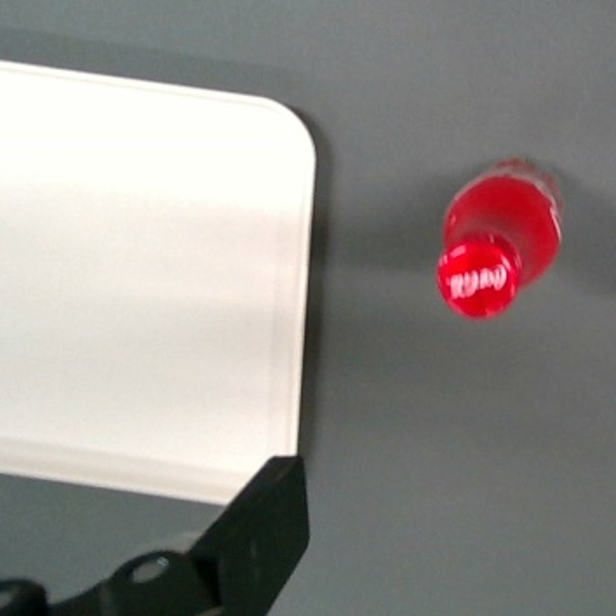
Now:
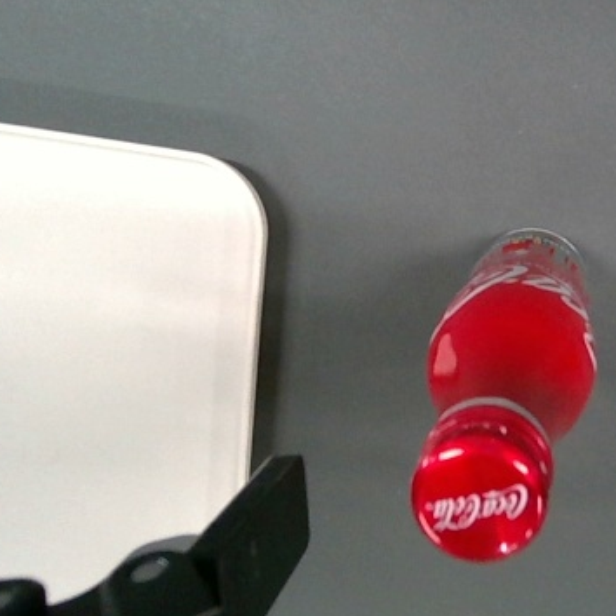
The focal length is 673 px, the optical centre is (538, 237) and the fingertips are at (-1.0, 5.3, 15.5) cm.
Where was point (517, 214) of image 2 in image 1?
[508, 143]
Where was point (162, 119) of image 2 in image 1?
[233, 73]
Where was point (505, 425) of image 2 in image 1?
[493, 238]
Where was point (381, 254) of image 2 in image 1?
[404, 177]
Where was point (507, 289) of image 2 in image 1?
[498, 179]
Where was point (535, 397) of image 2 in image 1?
[514, 239]
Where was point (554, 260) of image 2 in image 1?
[534, 170]
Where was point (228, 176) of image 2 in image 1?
[287, 117]
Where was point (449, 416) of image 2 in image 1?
[459, 236]
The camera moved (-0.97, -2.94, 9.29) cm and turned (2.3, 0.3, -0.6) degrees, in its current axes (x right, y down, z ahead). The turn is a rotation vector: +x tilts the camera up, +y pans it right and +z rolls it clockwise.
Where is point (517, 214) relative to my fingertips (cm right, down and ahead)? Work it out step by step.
In image 1: (508, 143)
Lens distortion: small
With the camera's turn undone = (508, 143) rotated by (-2.3, -0.3, 0.6) degrees = (505, 170)
Shift in y = 170 - 214 = -44 px
Pixels from centre = 170 - 237 = -67 px
Depth = (focal length × move down - pixels from centre × move ahead) / shift = (673 × (-2.94) - (-67) × 9.29) / (-44) = (-1978.62 - (-622.43)) / (-44) = -1356.19 / (-44) = 30.8 cm
Right of the camera = (x - centre x) × depth / focal length = (517 - 538) × 30.8 / 673 = -1.0 cm
Down from the camera = (y - centre y) × depth / focal length = (214 - 237) × 30.8 / 673 = -1.1 cm
From the fingertips = (right, down, depth) - fingertips = (-1.0, -1.1, 30.8) - (-1.0, 5.3, 15.5) = (0.0, -6.4, 15.3) cm
Between the fingers? no
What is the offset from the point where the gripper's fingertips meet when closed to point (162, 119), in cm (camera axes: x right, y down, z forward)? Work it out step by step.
In image 1: (233, 73)
Lens distortion: small
With the camera's turn undone = (233, 73) rotated by (-2.3, -0.3, 0.6) degrees = (233, 98)
Shift in x = 233 - 162 = 71 px
Pixels from centre = 233 - 538 = -305 px
Depth = (focal length × move right - pixels from centre × move ahead) / shift = (673 × (-0.97) - (-305) × 9.29) / 71 = (-652.81 - (-2833.45)) / 71 = 2180.64 / 71 = 30.7 cm
Right of the camera ≈ -17.3 cm
Down from the camera ≈ -5.5 cm
From the fingertips = (right, down, depth) - fingertips = (-17.3, -5.5, 30.7) - (-1.0, 5.3, 15.5) = (-16.3, -10.8, 15.2) cm
Between the fingers? no
